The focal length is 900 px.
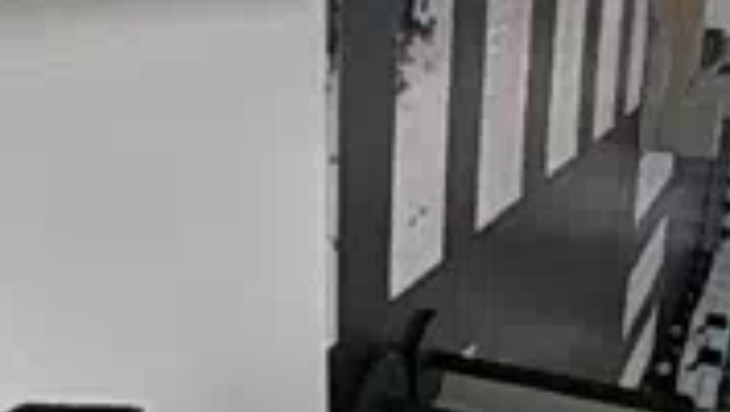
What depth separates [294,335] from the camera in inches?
25.07

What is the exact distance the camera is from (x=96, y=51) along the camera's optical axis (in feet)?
1.400

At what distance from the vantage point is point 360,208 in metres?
2.424

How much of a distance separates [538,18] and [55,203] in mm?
3421

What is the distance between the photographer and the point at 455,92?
2.924 metres

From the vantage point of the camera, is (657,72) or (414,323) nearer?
(414,323)

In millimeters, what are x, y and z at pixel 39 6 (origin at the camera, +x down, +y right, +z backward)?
(-86, -138, -395)

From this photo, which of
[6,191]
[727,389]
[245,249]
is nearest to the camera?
[6,191]

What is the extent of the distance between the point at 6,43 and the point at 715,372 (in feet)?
31.737

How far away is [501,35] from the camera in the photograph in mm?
3238

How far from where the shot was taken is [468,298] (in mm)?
3358

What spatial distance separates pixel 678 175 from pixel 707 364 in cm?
204.0

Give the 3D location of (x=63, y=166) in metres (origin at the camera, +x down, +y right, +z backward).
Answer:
(-0.018, -0.135, -0.421)

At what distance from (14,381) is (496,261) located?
328.1 cm

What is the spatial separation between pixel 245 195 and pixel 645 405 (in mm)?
2393

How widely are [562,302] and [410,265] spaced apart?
2307 millimetres

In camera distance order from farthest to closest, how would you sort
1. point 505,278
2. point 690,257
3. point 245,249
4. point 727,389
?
point 690,257
point 727,389
point 505,278
point 245,249

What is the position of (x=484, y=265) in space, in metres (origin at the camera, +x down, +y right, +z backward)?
(0.233, 0.473, -3.470)

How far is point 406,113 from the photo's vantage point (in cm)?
259.0

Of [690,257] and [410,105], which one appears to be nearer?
[410,105]

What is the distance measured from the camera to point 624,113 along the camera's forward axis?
18.605 feet

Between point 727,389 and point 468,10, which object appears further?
point 727,389

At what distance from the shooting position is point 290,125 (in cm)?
58.6
